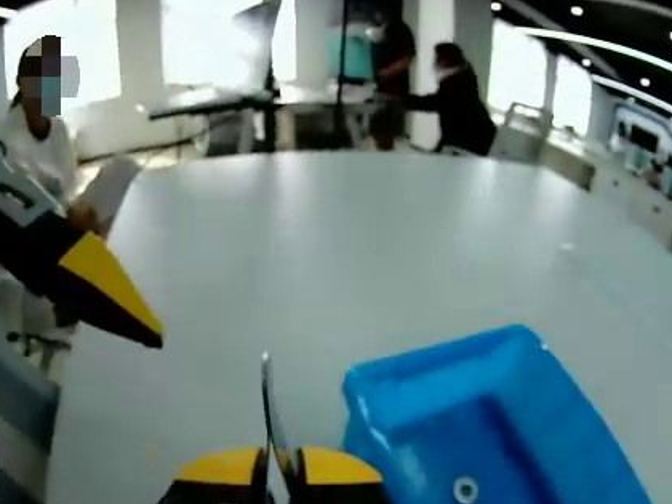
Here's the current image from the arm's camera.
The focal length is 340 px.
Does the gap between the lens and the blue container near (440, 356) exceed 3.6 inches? Yes
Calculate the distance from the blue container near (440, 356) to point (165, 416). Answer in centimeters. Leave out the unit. 15.5
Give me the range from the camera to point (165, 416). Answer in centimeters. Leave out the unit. 15.8
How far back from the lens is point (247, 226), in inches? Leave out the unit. 14.7
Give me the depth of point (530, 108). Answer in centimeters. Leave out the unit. 139.6
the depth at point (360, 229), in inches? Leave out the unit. 15.4
